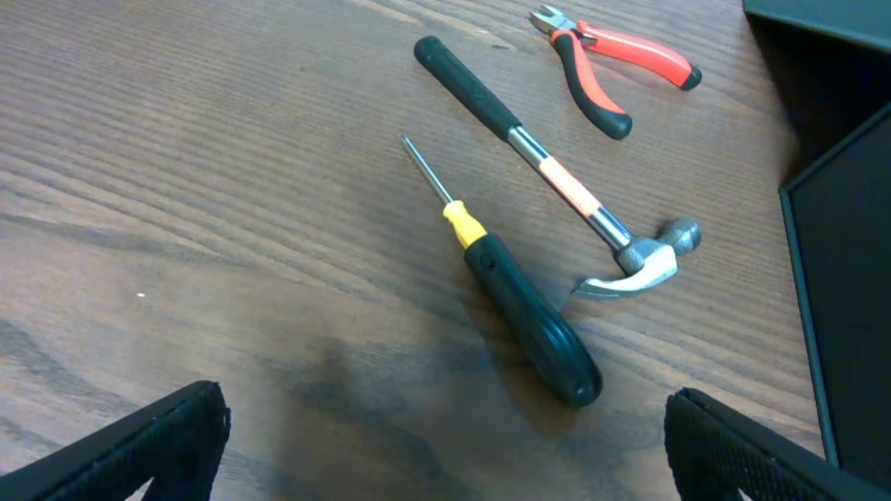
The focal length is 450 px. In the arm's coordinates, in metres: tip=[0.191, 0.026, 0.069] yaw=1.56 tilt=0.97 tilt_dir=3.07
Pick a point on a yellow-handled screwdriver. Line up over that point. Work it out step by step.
Yellow-handled screwdriver: pixel (546, 336)
Going straight down, the gripper lands at: (423, 449)
Offset right in the picture ≈ 0.044 m
Offset up in the picture ≈ 0.039 m
Picture right, in the arm's axes = (cos(yaw), sin(yaw)) = (cos(1.56), sin(1.56)) = (0.011, 1.000)
Picture up, in the arm's axes = (-sin(yaw), cos(yaw)) = (-1.000, 0.011)
Move = offset right × picture right + offset up × picture up = 0.044 × (0.011, 1.000) + 0.039 × (-1.000, 0.011) = (-0.039, 0.044) m
Target = tip + move = (0.191, 0.026) + (-0.039, 0.044) = (0.152, 0.070) m
Length of the move = √((-0.039)² + 0.044²) = 0.059 m
Lined up to begin with (within 0.02 m)? 0.059 ≥ 0.02, so no
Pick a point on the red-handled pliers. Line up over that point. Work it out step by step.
Red-handled pliers: pixel (574, 36)
Going straight down, the gripper lands at: (423, 449)
Offset right in the picture ≈ 0.081 m
Offset up in the picture ≈ 0.227 m
Picture right, in the arm's axes = (cos(yaw), sin(yaw)) = (cos(1.56), sin(1.56)) = (0.011, 1.000)
Picture up, in the arm's axes = (-sin(yaw), cos(yaw)) = (-1.000, 0.011)
Move = offset right × picture right + offset up × picture up = 0.081 × (0.011, 1.000) + 0.227 × (-1.000, 0.011) = (-0.226, 0.083) m
Target = tip + move = (0.191, 0.026) + (-0.226, 0.083) = (-0.035, 0.109) m
Length of the move = √((-0.226)² + 0.083²) = 0.241 m
Lined up to begin with (within 0.02 m)? 0.241 ≥ 0.02, so no
